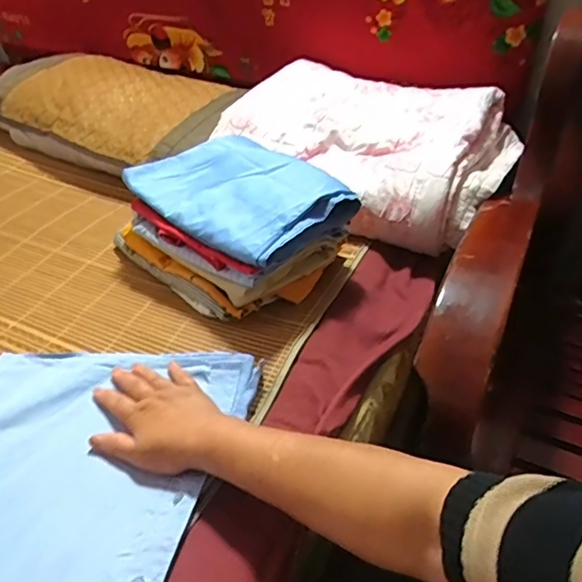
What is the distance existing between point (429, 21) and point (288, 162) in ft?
1.40

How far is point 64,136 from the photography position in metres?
0.97

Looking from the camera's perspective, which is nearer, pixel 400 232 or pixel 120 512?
pixel 120 512

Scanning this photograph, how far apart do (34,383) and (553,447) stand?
2.023ft

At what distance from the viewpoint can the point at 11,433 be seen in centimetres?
55.8

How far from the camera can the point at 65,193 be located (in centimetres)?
95.8

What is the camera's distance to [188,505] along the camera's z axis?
0.49 metres

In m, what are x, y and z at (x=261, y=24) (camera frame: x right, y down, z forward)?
(-0.058, -0.520, 1.066)

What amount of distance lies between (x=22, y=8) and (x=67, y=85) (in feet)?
1.27

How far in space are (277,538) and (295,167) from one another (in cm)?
44.8

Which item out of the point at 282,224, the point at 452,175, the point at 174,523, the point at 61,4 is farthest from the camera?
the point at 61,4

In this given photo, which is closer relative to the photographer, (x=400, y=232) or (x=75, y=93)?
(x=400, y=232)

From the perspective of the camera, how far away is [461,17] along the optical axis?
902mm

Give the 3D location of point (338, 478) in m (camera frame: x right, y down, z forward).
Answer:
(0.036, 0.144, 0.422)

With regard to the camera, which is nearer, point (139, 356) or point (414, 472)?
point (414, 472)

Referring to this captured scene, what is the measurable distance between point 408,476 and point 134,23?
3.698 feet

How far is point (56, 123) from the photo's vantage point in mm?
994

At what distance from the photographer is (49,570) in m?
0.45

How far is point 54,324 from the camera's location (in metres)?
0.71

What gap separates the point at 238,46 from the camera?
1120 mm

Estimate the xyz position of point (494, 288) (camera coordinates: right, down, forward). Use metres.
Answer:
(0.221, -0.003, 0.595)

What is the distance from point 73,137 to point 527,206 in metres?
0.76

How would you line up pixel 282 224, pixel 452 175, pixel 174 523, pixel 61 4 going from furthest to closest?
pixel 61 4 > pixel 452 175 > pixel 282 224 > pixel 174 523
